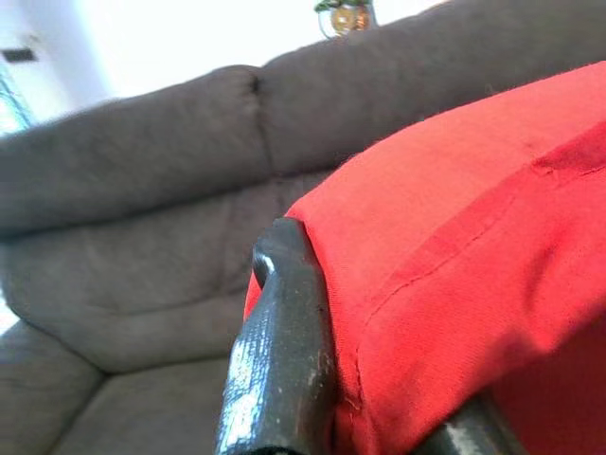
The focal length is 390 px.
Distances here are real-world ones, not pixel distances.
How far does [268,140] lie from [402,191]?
24.29 inches

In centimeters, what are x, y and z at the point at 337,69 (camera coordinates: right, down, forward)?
(5.4, -25.2, 60.7)

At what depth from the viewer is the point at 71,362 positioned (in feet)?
2.694

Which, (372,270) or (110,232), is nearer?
(372,270)

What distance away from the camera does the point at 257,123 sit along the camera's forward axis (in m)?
0.659

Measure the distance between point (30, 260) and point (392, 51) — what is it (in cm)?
82.5

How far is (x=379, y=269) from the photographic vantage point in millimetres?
61

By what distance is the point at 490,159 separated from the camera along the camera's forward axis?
0.066m

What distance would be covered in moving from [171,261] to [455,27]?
0.632 meters

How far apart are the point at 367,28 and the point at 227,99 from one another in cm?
25.8

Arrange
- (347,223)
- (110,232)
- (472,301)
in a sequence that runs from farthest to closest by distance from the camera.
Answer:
1. (110,232)
2. (347,223)
3. (472,301)

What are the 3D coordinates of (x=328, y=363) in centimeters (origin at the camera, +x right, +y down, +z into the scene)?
(0.3, 1.9, 5.5)

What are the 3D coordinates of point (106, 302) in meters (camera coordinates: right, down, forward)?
(-0.410, 0.153, 0.802)

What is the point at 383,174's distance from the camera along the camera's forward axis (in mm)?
80

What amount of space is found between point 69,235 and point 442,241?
900mm

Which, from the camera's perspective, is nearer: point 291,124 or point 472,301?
point 472,301

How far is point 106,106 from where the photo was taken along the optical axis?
0.697m

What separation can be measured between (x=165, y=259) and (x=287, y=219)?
0.714 m

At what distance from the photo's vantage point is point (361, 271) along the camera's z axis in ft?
0.208

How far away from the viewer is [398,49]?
23.02 inches

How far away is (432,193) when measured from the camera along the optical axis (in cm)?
6.6

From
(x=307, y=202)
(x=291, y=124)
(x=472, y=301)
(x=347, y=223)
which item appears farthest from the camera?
(x=291, y=124)

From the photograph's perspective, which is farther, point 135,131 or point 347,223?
point 135,131
